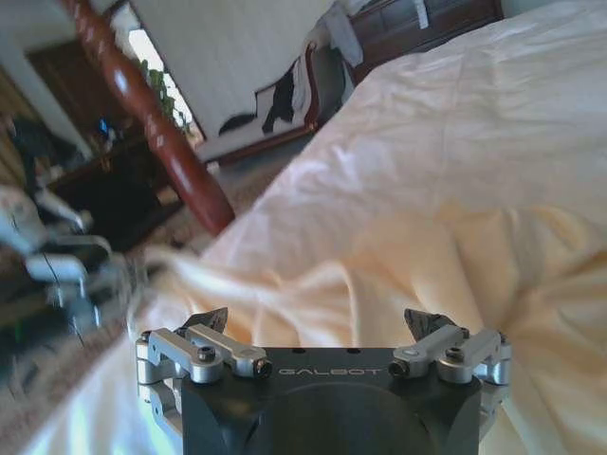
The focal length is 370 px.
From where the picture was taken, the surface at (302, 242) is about 22.0 inches away.
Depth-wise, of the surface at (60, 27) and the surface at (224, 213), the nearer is the surface at (224, 213).
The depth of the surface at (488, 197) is 18.0 inches.
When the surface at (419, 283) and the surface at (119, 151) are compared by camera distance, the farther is the surface at (119, 151).
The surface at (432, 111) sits 31.6 inches from the camera.
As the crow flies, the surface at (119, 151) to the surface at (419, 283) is 138.1 inches.
